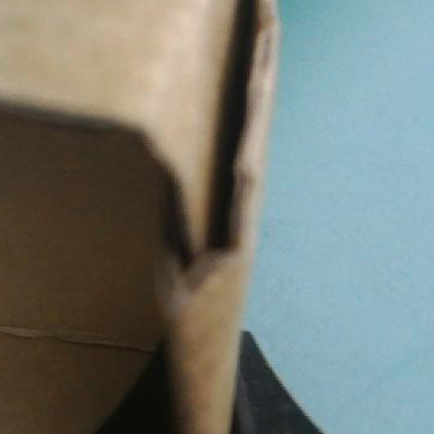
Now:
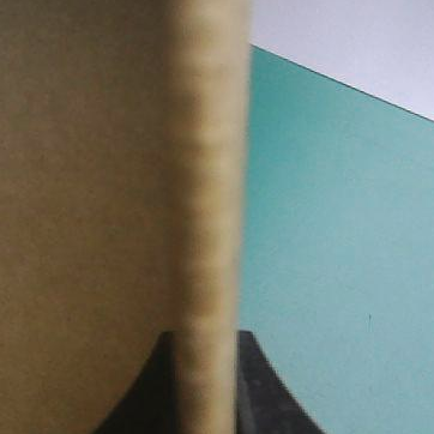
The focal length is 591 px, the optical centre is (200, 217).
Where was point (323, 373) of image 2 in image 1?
[394, 271]
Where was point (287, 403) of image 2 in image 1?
on the gripper
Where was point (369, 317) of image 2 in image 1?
out of view
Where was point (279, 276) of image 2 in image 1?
[348, 118]
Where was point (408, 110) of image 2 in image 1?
out of view
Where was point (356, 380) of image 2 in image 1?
out of view
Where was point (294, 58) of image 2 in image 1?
out of view
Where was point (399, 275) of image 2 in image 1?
out of view
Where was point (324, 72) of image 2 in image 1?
out of view
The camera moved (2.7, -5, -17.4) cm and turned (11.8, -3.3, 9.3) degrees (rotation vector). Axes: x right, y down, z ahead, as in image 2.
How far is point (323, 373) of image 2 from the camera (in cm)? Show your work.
Match in image 1: (394, 271)
Lens distortion: small
With the camera's turn undone = (394, 271) rotated by (-11.8, 3.3, -9.3) degrees = (457, 362)
Parallax in x = 457 - 323 = 134 px
Pixels from centre = 457 - 200 = 257 px
Depth = (focal length * move right - pixels from centre * move ahead) / parallax = (591 * 2.7 - 257 * (-17.4)) / 134 = (1595.7 - (-4471.8)) / 134 = 6067.5 / 134 = 45.3 cm
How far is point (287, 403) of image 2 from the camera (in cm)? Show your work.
Match in image 1: it moves with the camera, so can't triangulate
Depth ≈ 9.1 cm
